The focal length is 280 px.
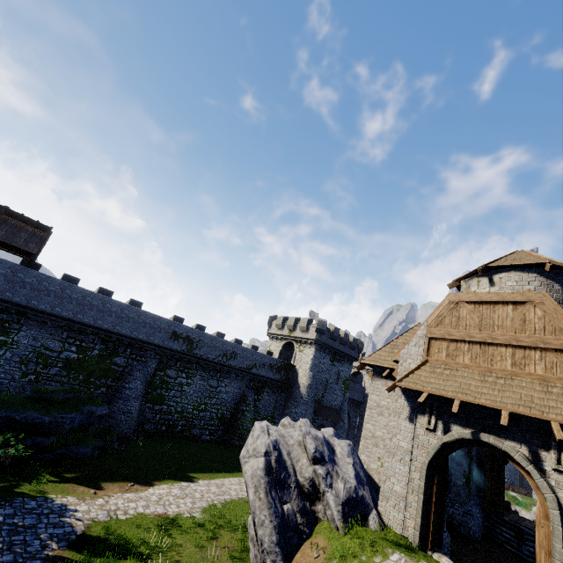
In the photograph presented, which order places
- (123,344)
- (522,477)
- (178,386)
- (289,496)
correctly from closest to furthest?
(289,496)
(123,344)
(178,386)
(522,477)

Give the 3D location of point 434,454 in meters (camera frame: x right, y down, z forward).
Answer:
(5.38, 6.10, 9.93)

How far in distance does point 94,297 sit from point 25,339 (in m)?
5.18

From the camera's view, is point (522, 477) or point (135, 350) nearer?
point (135, 350)

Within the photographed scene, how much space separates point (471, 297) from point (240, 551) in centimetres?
1466

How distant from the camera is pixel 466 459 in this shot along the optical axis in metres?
15.7

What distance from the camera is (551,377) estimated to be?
349 inches

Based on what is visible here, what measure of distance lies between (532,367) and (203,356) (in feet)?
87.8

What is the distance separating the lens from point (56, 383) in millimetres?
21781

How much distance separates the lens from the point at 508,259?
47.8ft

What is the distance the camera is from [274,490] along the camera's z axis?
33.9 ft

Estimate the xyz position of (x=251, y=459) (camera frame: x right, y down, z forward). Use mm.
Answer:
(-1178, 6916, 10930)

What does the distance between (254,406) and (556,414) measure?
102ft

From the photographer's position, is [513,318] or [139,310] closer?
[513,318]

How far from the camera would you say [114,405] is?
2358 centimetres

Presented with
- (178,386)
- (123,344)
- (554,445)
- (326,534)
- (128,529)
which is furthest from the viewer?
(178,386)

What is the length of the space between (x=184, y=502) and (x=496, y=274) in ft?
68.3

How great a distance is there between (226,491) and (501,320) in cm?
1921

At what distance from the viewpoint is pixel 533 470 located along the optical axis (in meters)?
8.16

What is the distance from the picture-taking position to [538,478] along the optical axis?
8.02m

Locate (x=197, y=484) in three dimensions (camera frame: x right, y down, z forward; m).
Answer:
(-5.56, 13.42, 18.62)

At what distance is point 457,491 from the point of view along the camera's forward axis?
50.4ft

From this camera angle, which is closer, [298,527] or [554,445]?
[554,445]
